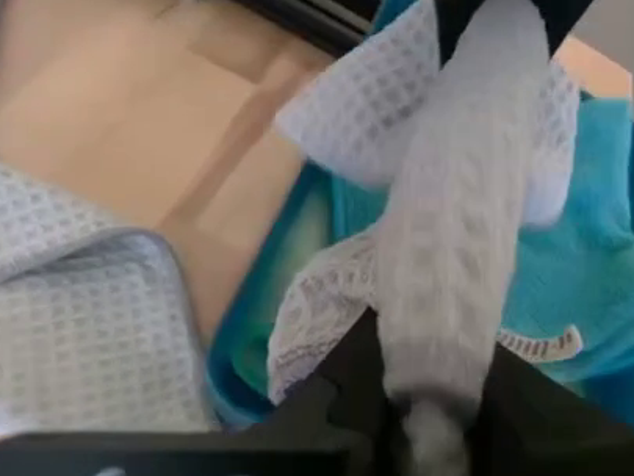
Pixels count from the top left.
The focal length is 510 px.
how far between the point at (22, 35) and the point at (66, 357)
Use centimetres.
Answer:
18.2 centimeters
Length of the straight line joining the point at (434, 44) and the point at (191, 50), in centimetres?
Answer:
20.7 centimeters
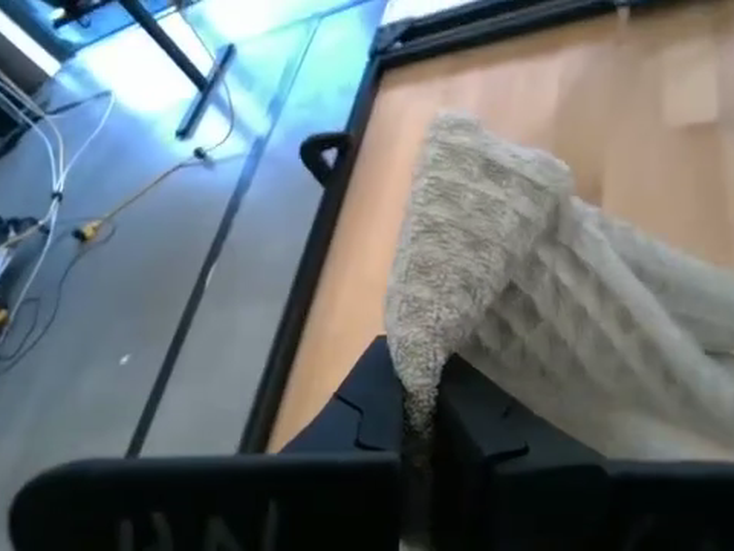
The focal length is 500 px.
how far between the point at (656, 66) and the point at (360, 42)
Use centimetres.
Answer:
226.2 centimeters
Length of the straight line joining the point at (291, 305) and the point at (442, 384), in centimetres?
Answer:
46.5 centimeters
